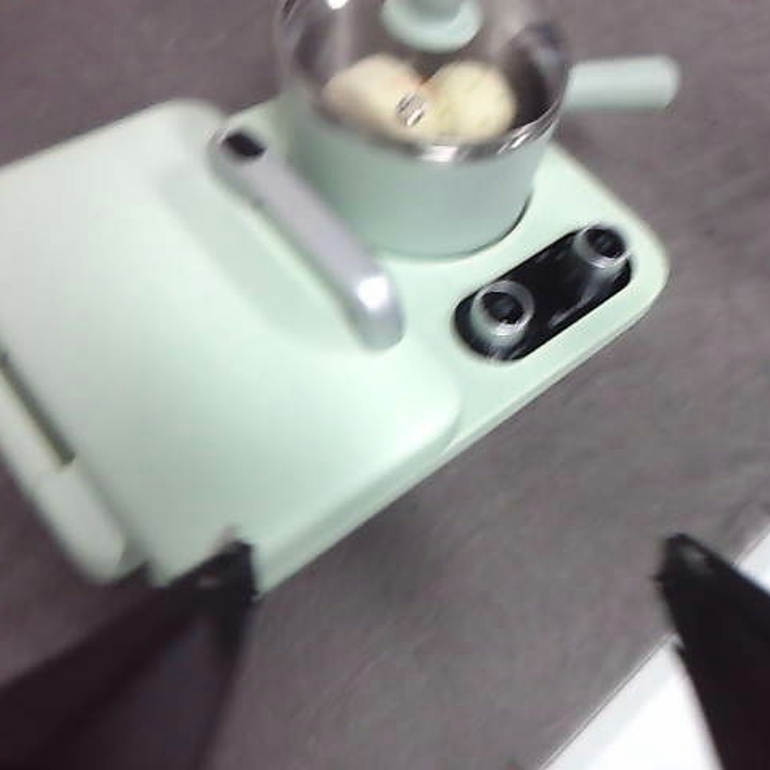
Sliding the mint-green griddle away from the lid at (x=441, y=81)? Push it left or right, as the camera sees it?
left
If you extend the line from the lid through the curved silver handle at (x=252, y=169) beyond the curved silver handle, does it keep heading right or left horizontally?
left
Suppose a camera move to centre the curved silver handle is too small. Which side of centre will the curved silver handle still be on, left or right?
left
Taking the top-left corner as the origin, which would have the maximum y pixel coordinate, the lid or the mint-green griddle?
the mint-green griddle
